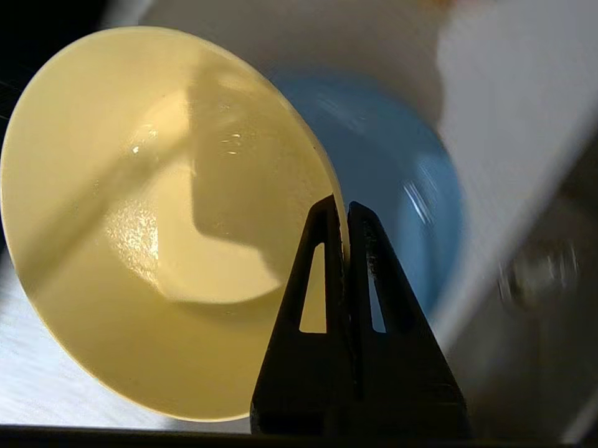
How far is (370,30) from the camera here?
246 millimetres

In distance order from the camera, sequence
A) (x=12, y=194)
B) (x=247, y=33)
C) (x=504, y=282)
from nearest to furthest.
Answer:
(x=12, y=194)
(x=247, y=33)
(x=504, y=282)

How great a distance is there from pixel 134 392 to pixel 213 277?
0.191ft

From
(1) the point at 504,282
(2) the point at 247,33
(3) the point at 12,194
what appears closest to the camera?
(3) the point at 12,194

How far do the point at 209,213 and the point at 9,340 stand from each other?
0.549 ft

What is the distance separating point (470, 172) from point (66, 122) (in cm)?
24.2

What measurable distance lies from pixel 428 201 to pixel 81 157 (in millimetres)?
199

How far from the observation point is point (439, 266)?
272mm

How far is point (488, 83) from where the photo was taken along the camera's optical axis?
0.269 m

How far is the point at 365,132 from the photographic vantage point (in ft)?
0.833

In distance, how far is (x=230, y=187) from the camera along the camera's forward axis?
183mm

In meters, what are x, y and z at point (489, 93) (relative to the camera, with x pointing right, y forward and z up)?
(0.126, 0.271, 0.086)

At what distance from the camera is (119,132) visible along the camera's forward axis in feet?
0.569

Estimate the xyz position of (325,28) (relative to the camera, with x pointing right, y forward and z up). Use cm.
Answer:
(1.5, 24.0, 11.5)

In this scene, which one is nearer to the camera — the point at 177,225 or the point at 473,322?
the point at 177,225

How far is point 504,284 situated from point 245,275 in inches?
8.71

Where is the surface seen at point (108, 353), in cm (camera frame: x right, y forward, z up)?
(-8.0, 17.1, -5.5)

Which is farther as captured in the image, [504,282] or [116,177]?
[504,282]

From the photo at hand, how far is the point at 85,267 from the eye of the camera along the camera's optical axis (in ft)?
0.592

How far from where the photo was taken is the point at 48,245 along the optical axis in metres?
0.171

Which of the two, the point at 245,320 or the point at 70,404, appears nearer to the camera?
the point at 245,320

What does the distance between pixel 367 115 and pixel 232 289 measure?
136 mm

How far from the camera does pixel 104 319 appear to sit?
0.178 meters
